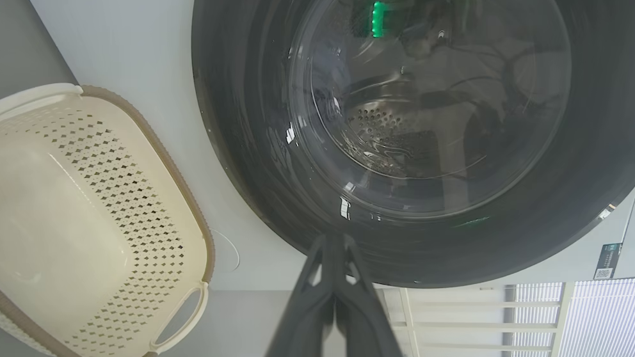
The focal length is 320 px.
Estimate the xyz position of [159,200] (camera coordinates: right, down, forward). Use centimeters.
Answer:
(-21.7, 3.1, 44.9)

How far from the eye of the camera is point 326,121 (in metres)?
0.372

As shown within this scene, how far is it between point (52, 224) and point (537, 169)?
581 mm

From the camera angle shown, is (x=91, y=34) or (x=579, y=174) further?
(x=91, y=34)

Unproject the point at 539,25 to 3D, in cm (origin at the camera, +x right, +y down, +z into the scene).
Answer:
(19.8, -13.7, 26.1)

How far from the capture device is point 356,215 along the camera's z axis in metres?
0.391

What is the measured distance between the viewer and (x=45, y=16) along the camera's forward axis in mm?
401

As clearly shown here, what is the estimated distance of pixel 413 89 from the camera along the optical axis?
0.329 m

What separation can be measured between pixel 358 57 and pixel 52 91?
29.8 centimetres

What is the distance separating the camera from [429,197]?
37.0 cm

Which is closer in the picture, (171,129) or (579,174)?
(579,174)

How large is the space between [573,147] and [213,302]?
638 millimetres

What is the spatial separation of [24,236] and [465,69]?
0.531 m

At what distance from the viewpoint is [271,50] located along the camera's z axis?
0.323m

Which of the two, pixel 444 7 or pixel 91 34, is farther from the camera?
pixel 91 34

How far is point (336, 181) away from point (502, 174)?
0.190m

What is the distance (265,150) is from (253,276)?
0.923 ft

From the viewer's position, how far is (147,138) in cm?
40.1

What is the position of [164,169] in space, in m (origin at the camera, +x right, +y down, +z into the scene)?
(-0.198, -0.012, 0.424)

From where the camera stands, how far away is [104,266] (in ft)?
1.519

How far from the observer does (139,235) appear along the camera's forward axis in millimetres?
481
